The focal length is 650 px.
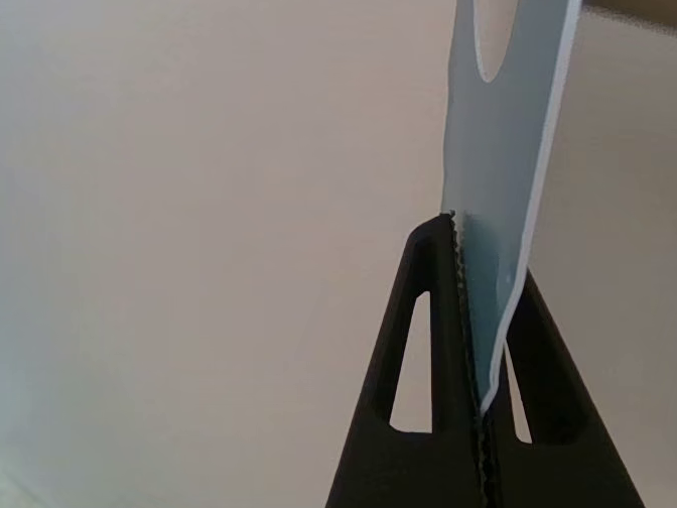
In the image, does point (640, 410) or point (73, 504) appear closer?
point (640, 410)

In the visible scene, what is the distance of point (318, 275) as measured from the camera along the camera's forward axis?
0.263m

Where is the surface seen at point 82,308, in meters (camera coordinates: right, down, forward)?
(-0.174, 0.038, 0.460)

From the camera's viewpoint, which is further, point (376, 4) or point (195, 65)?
point (195, 65)

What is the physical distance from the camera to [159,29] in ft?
0.795

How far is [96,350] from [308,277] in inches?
11.06

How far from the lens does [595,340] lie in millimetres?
188

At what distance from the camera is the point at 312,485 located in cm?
38.0

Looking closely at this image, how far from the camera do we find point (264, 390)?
351 mm

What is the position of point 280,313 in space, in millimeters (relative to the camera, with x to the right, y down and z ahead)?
(-26, 27, 298)

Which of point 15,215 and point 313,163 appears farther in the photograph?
point 15,215

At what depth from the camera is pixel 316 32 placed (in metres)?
0.196

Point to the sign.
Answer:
(502, 171)

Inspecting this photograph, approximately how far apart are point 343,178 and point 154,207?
0.130 metres

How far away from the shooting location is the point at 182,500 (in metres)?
0.563

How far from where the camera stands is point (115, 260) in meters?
0.379

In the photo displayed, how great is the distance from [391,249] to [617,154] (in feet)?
0.297

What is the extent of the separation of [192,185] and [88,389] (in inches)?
13.27
